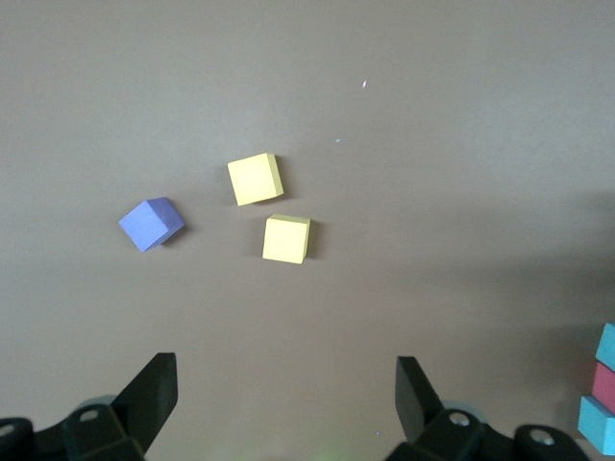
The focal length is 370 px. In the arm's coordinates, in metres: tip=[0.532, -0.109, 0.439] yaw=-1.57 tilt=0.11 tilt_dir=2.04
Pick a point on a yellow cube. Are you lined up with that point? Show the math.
Yellow cube: at (255, 175)
Where the gripper would land: (331, 235)
Gap right in the picture ~ -0.106 m
Gap up in the picture ~ 0.097 m
Picture right, in the arm's axes = (cos(yaw), sin(yaw)) = (cos(-1.57), sin(-1.57)) = (0.001, -1.000)
Picture up, in the arm's axes = (-sin(yaw), cos(yaw)) = (1.000, 0.001)
Move = gap right * picture right + gap up * picture up = -0.106 * (0.001, -1.000) + 0.097 * (1.000, 0.001) = (0.097, 0.106) m
Target = tip + move = (0.532, -0.109) + (0.097, 0.106) = (0.629, -0.003) m
Length of the move = sqrt(0.097**2 + 0.106**2) = 0.144 m
Lined up (within 0.02 m)? 0.144 >= 0.02, so no
